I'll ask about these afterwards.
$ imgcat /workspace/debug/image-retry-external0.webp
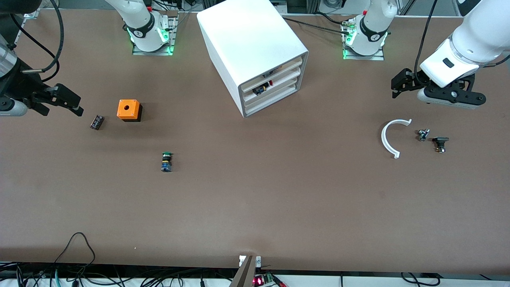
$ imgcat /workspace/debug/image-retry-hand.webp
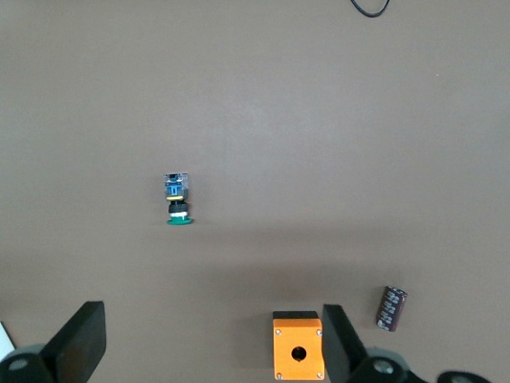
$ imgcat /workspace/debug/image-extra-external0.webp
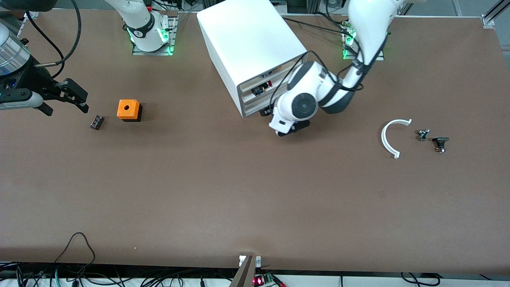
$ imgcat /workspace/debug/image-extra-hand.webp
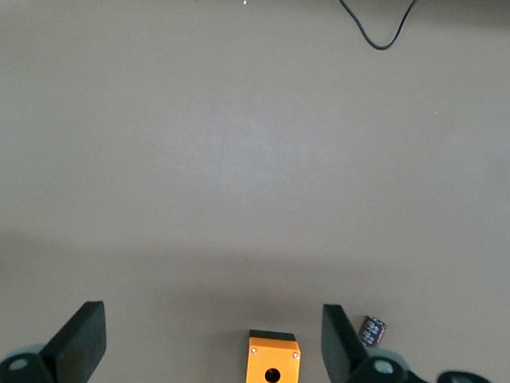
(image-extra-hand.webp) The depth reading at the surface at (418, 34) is 23.3 inches.
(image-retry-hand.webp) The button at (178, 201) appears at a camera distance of 22.7 inches.
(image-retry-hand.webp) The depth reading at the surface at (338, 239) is 23.4 inches.
